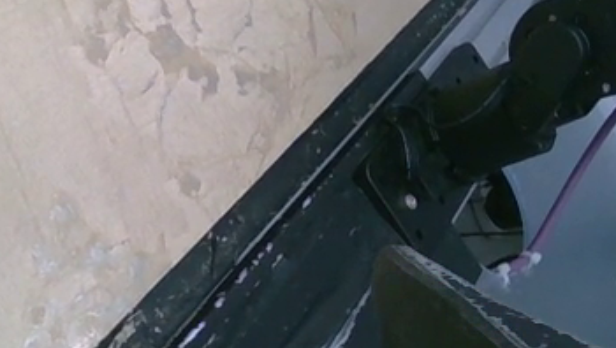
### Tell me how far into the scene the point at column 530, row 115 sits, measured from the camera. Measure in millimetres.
466

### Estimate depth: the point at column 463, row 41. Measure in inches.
24.6

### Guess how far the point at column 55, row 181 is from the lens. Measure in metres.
0.322

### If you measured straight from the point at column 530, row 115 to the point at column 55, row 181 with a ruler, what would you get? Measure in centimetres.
28.0

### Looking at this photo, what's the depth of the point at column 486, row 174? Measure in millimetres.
518

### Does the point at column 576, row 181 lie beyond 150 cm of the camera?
nope

